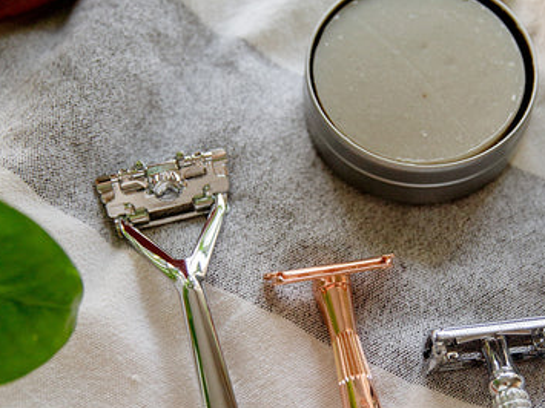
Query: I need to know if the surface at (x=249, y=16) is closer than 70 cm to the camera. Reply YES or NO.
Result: YES
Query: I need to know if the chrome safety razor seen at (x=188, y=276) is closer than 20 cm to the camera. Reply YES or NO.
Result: NO
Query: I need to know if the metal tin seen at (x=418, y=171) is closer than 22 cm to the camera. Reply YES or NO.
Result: NO
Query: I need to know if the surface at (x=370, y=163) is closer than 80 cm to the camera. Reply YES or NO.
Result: YES
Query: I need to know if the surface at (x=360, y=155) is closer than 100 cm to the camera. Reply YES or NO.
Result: YES
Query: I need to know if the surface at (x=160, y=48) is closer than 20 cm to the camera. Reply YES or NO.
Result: NO
